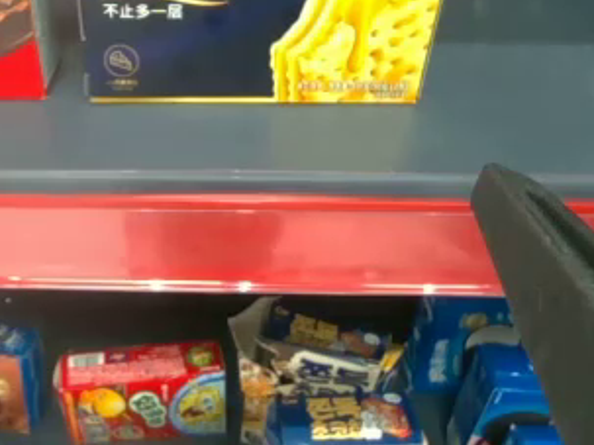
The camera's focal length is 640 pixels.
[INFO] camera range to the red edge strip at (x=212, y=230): 25 centimeters
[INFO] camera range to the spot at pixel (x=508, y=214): 12 centimeters
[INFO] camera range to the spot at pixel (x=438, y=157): 28 centimeters
